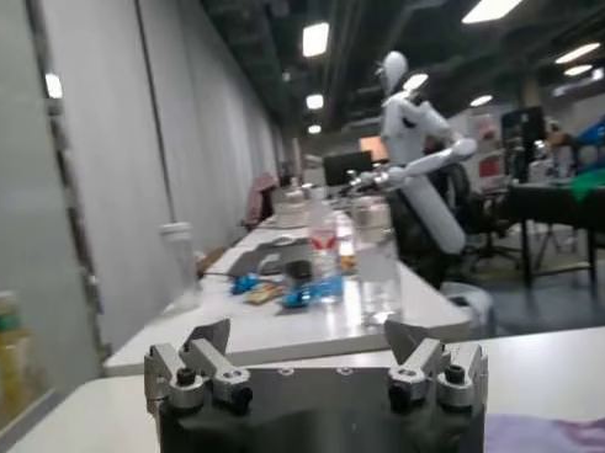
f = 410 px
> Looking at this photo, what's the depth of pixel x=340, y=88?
Approx. 7.01 meters.
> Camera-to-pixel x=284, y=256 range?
Approx. 1.32 meters.
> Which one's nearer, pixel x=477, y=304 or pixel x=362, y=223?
Pixel x=362, y=223.
